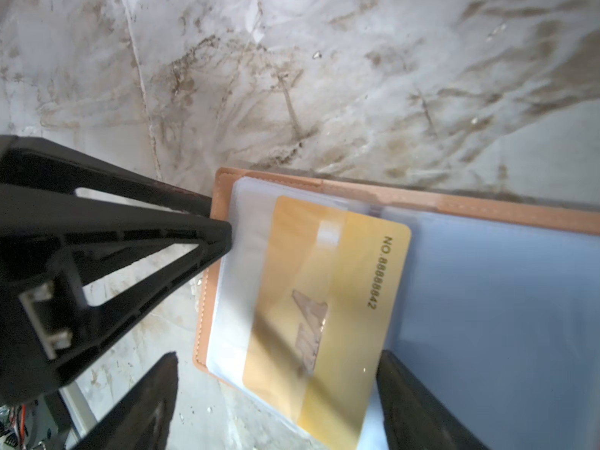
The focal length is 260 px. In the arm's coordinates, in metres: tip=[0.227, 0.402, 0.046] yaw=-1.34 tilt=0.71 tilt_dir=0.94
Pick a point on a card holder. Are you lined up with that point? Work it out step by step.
Card holder: pixel (509, 207)
Where the gripper would land if lowered vertically: (296, 351)
Offset right in the image ≈ 0.072 m
Offset up in the image ≈ 0.055 m
Image right, in the arm's axes = (cos(yaw), sin(yaw)) = (cos(-1.34), sin(-1.34)) = (0.229, -0.973)
Image up, in the arm's axes = (-sin(yaw), cos(yaw)) = (0.973, 0.229)
Move = offset right × image right + offset up × image up = 0.072 × (0.229, -0.973) + 0.055 × (0.973, 0.229) = (0.070, -0.057) m
Goal = tip + move = (0.227, 0.402) + (0.070, -0.057) = (0.297, 0.345) m
Length of the move = √(0.070² + (-0.057)²) = 0.090 m
Lined up (within 0.02 m)? 0.090 ≥ 0.02, so no
